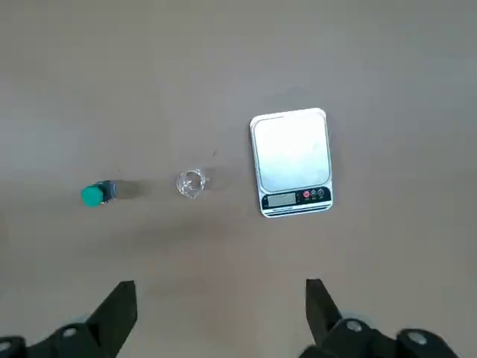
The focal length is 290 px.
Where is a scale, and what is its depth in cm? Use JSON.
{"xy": [288, 139], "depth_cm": 54.6}
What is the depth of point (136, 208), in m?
0.592
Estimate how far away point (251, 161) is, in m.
0.583
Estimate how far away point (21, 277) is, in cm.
60.7
